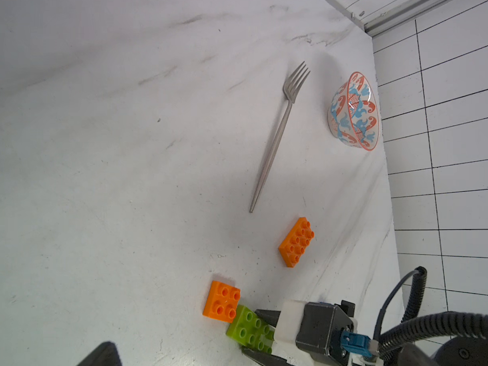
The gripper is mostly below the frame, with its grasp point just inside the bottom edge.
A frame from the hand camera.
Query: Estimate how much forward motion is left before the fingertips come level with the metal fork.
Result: 27.8 cm
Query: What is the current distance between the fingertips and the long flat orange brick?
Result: 26.3 cm
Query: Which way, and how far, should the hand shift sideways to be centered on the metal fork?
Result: right 1.6 cm
